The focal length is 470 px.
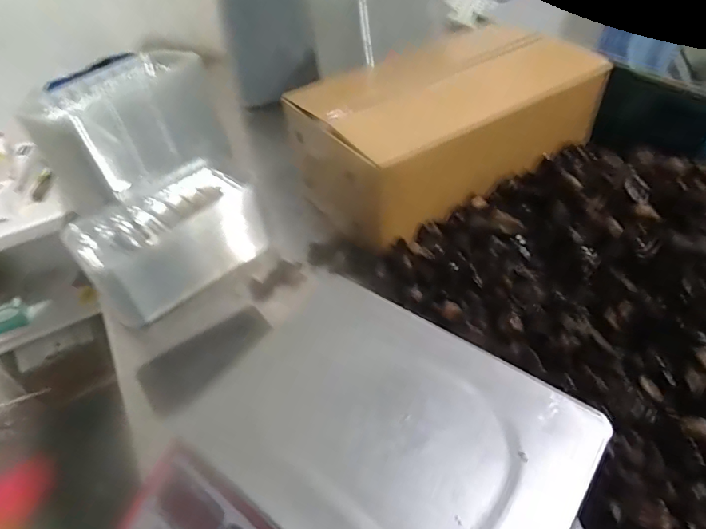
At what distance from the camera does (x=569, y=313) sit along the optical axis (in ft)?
1.610

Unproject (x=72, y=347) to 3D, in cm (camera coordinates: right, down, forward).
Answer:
(-77.2, 22.8, 129.9)

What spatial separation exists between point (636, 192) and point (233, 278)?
20.33 inches

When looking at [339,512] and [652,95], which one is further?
[652,95]

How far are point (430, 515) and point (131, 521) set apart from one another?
0.850 ft

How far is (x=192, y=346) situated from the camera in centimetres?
60.0

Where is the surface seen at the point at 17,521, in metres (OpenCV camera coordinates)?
(-0.810, 0.622, 1.143)

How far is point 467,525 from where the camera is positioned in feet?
1.082

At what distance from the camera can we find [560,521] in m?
0.327

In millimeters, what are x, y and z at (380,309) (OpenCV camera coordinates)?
(27, 44, 466)

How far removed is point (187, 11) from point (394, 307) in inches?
62.45

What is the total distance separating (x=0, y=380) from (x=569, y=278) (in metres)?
1.367

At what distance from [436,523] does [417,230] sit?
1.279 ft

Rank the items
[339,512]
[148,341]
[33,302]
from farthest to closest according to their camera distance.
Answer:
[33,302], [148,341], [339,512]

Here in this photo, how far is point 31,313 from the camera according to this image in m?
1.237

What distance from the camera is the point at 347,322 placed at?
467 mm

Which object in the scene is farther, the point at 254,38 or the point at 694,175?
the point at 254,38

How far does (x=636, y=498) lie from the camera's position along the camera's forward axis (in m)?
0.400

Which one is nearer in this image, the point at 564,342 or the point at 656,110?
the point at 564,342

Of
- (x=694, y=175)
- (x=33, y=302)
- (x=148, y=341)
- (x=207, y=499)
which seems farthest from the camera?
(x=33, y=302)

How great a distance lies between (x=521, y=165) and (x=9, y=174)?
1.038 m

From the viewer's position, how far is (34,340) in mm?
1257

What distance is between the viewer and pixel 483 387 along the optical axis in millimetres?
401
